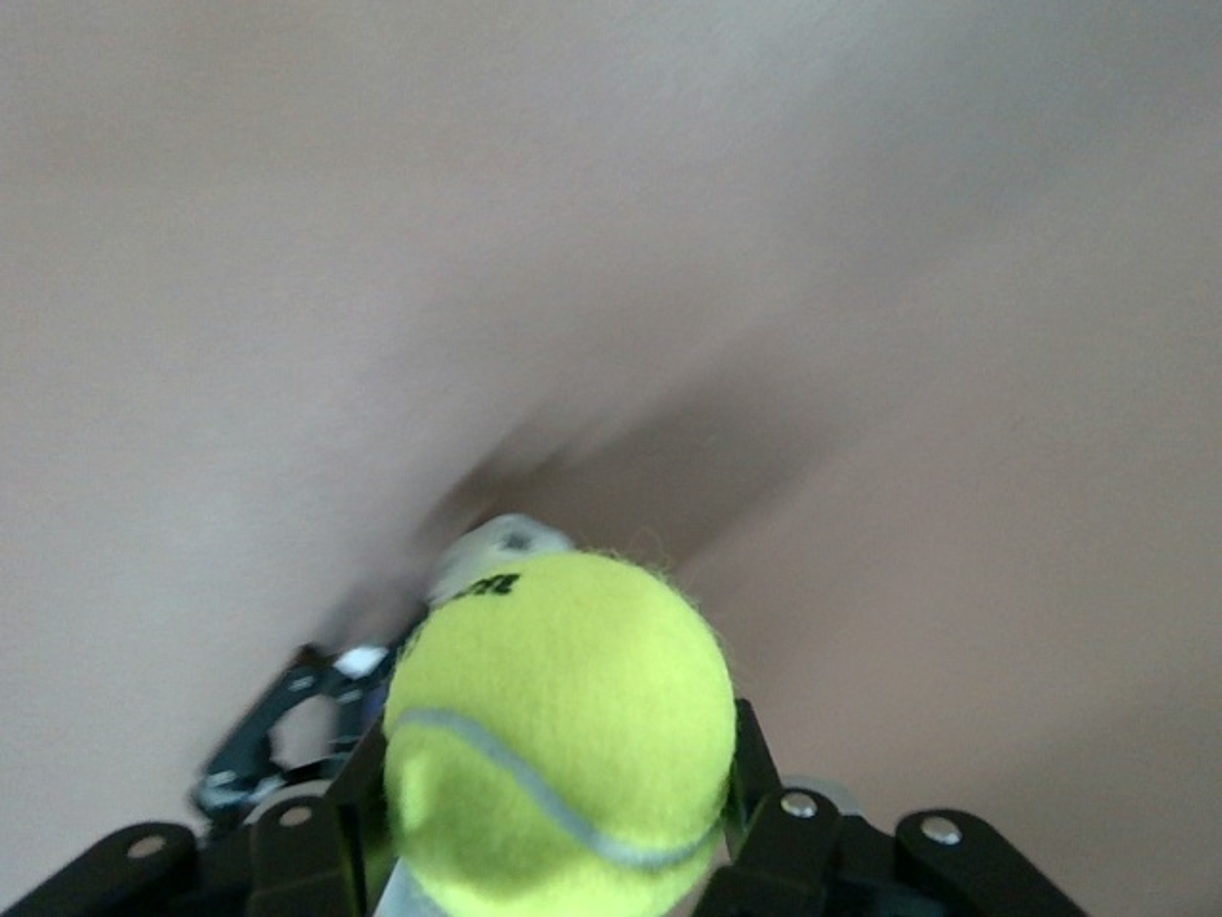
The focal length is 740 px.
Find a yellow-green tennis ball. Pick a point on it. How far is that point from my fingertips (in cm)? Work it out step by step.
Where the fingertips would meet: pixel (566, 730), depth ≈ 16.4 cm
Yellow-green tennis ball: pixel (562, 702), depth ≈ 12.3 cm
Ahead = object depth - fingertip depth = 12.3 - 16.4 = -4.1 cm
Right of the fingertips ≈ 0.2 cm
Down from the fingertips ≈ -2.0 cm
Straight-line distance = √(ahead² + right² + down²) = √((-4.1)² + 0.2² + (-2.0)²) = 4.6 cm
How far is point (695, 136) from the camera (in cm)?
32.3
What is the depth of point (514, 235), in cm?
34.0
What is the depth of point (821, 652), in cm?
42.0
